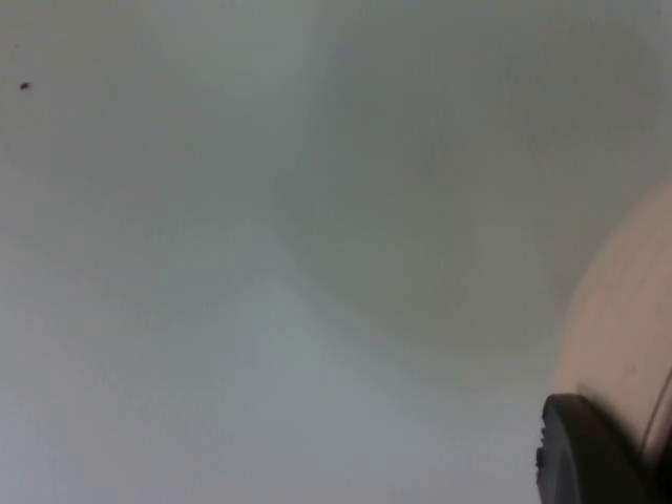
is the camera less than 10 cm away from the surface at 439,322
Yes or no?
No.
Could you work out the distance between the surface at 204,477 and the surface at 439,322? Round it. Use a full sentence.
The estimated distance from the surface at 439,322 to the surface at 204,477 is 10 cm.
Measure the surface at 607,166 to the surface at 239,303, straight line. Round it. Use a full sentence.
The 3D distance between the surface at 607,166 and the surface at 239,303 comes to 14 cm.
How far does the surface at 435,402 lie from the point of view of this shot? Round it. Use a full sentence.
The surface at 435,402 lies at roughly 23 cm from the camera.
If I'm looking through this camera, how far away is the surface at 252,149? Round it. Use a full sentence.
The surface at 252,149 has a depth from the camera of 20 cm.
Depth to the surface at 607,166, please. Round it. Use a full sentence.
Judging by eye, the surface at 607,166 is 23 cm from the camera.
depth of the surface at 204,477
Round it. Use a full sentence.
The estimated depth of the surface at 204,477 from the camera is 22 cm.
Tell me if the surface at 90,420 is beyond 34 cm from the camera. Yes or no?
No.
